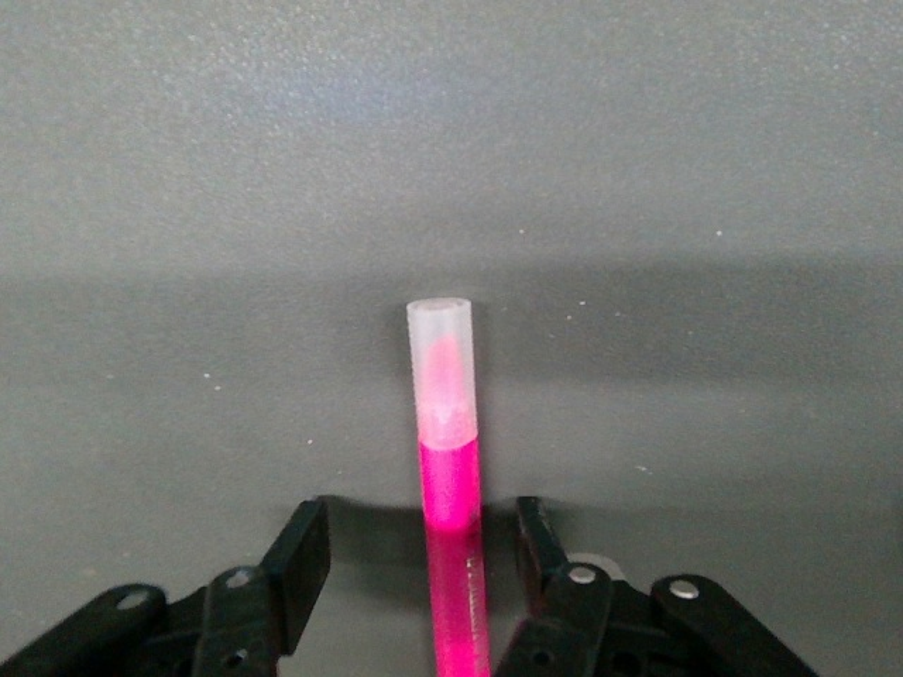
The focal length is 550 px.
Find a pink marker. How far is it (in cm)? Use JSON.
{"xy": [440, 330], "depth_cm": 13.5}
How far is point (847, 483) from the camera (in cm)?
14.5
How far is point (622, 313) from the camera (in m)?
0.14
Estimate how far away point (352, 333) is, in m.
0.14
